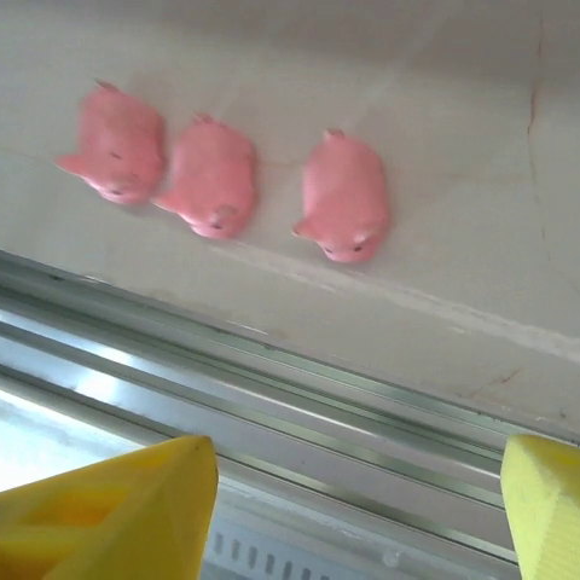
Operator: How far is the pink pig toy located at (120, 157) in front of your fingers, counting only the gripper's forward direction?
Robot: About 12.0 centimetres, forward only.
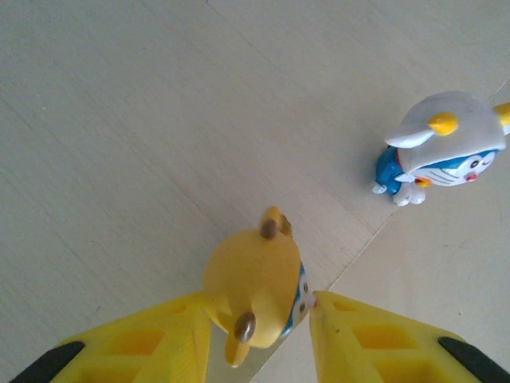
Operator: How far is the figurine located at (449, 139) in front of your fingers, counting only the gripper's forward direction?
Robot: About 1.5 centimetres, forward only.
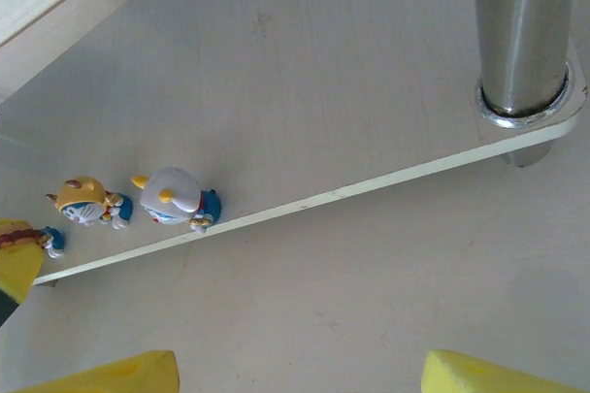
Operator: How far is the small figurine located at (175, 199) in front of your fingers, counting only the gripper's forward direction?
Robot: About 9.6 centimetres, forward only.
